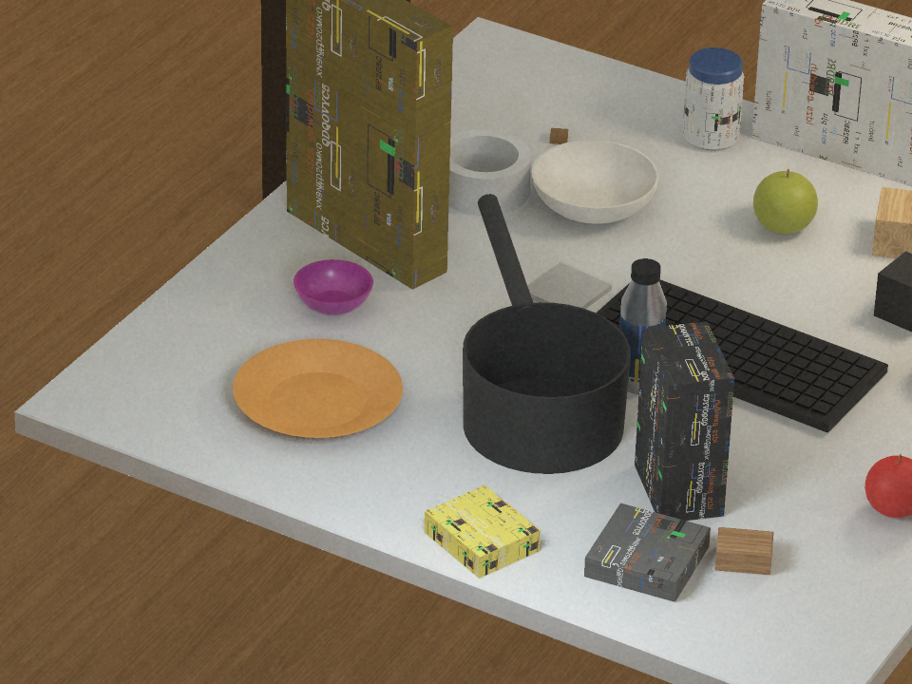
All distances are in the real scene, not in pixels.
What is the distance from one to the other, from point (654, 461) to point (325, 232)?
58.6 centimetres

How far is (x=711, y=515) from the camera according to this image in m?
3.829

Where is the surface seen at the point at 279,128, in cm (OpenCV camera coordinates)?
(-26.3, -31.8, 575.6)

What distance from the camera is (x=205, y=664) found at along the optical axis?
16.436 feet

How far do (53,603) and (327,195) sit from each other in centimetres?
110.8

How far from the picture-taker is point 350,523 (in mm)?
3811

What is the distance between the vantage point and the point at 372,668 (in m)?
5.011

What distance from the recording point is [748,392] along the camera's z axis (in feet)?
13.079

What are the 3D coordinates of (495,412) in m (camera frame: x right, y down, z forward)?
(0.039, 0.071, 3.861)

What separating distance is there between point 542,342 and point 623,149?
1.329 feet

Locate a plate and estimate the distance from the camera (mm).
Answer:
[317,388], 3991 mm

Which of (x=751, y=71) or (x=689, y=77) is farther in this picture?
(x=751, y=71)

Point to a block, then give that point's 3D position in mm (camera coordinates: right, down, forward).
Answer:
(744, 551), at (280, 203, 3748)

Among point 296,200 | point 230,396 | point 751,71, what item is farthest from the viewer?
point 751,71

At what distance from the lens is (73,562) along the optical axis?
5178mm

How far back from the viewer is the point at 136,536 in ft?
17.153

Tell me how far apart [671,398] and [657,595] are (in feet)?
0.624

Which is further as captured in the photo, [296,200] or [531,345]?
[296,200]

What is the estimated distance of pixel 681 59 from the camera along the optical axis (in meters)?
6.298
